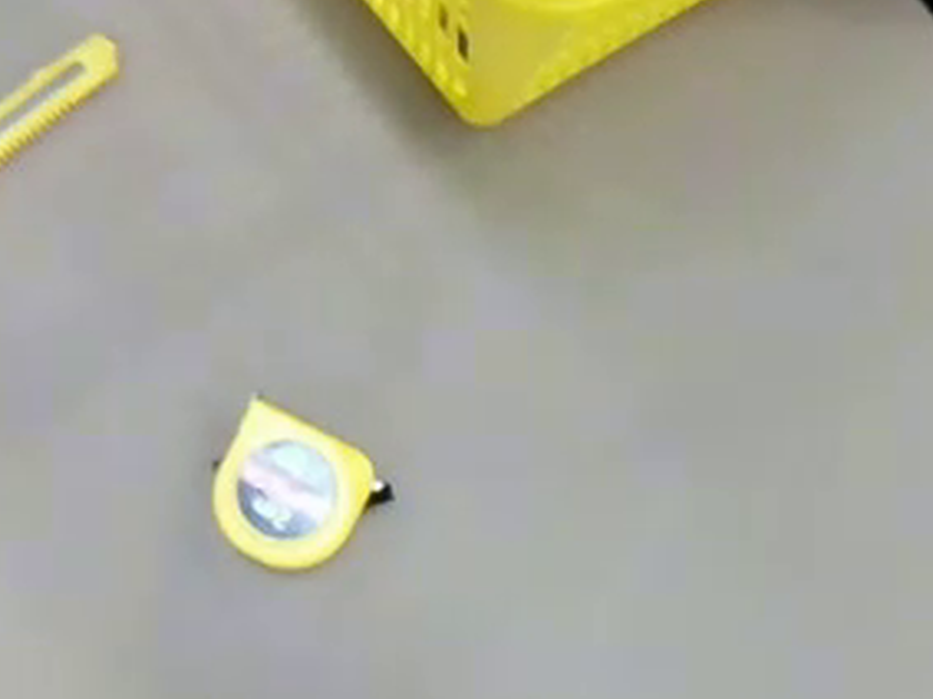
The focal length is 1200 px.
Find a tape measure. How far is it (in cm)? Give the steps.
Position in the image: (291, 486)
Edges: (220, 459), (352, 529)
Span in pixels = √((352 - 220)² + (529 - 459)²) = 149 px
Physical span ≈ 6.0 cm
Depth = focal length · physical span / span in pixels = 1200 · 6.0 / 149 = 48.3 cm
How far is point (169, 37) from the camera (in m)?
0.488
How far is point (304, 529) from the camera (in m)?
0.458
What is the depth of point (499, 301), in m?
0.513
